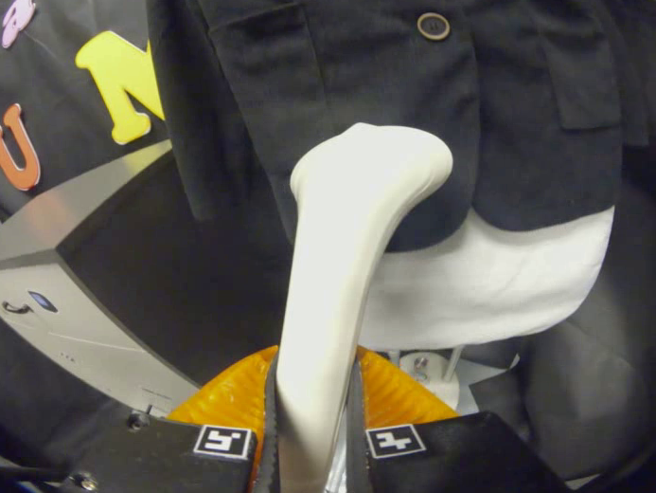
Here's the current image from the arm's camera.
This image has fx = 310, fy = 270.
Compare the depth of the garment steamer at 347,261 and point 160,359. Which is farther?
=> Point 160,359.
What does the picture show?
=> A gripper holds a white object with a long handle and a rounded head in front of a dark jacket on a white form, with colourful letters and a grey and black box to the left.
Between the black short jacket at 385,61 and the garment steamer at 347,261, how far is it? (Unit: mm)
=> Approx. 171 millimeters.
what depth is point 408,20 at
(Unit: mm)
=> Approx. 153 millimeters.
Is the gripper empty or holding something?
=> The gripper is holding something.
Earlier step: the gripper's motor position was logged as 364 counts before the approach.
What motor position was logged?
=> The logged motor position was 364 counts.
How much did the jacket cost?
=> Can't tell from the photo.
